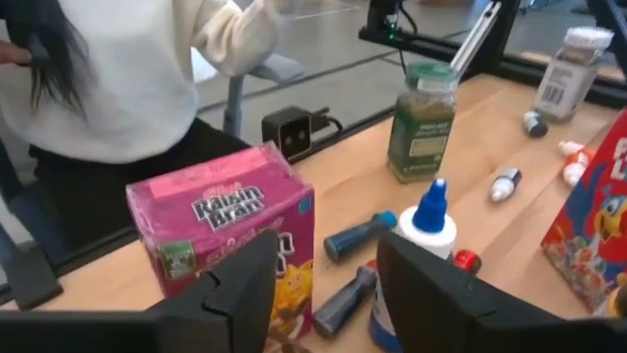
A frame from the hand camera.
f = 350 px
Input: checking depth order, the spot at pixel (x=257, y=332) or the Raisin Bran box at (x=224, y=240) nearer the camera?
Output: That's the spot at pixel (x=257, y=332).
Input: The spot at pixel (x=401, y=47) vs the spot at pixel (x=111, y=210), which is nearer the lens?
Output: Going with the spot at pixel (x=111, y=210).
Input: Between the spot at pixel (x=257, y=332) and the spot at pixel (x=450, y=334), how far is it (metres)?
Output: Around 0.041 m, point to point.
Input: Depth-wise, how much farther is the spot at pixel (x=175, y=226) than the spot at pixel (x=450, y=334) (metres)?
Output: Estimated 0.068 m.
Input: What's the depth to the spot at pixel (x=593, y=121) (metres)?
Output: The spot at pixel (x=593, y=121) sits about 0.470 m away.
